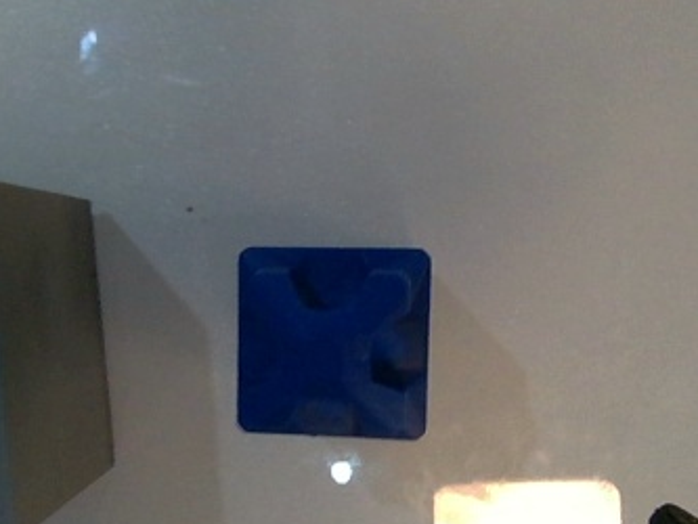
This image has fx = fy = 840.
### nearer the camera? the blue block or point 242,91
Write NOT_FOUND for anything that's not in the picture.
the blue block

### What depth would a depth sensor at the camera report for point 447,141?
26.4 centimetres

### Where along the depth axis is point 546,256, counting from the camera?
26.3 centimetres

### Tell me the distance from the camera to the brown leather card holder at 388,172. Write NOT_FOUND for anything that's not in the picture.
NOT_FOUND

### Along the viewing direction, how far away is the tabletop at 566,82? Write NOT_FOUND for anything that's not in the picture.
26.3 centimetres

